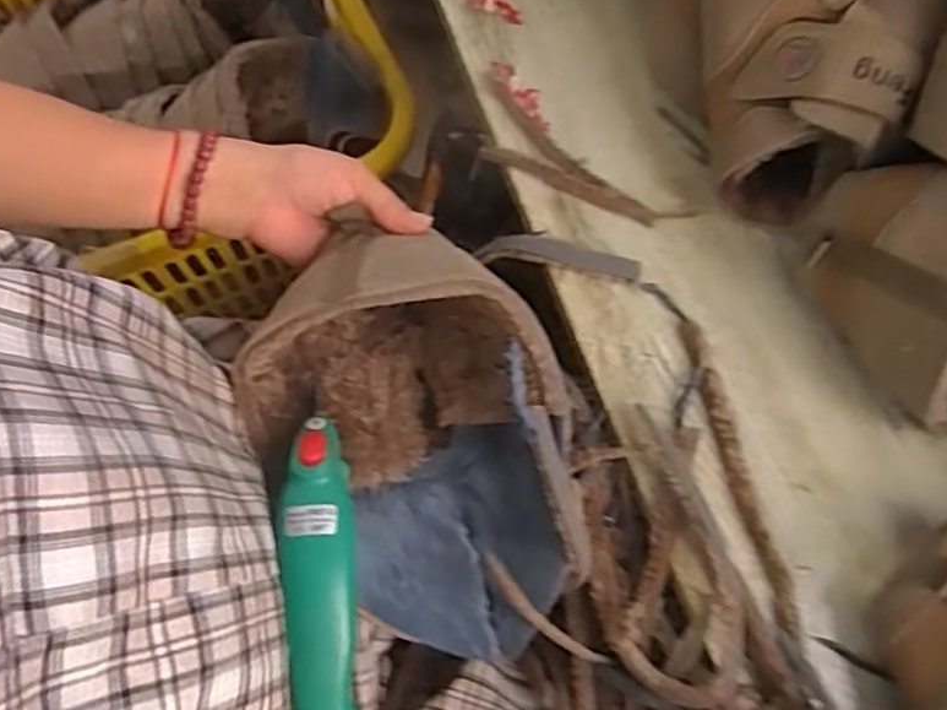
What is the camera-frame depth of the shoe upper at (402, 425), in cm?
42.1
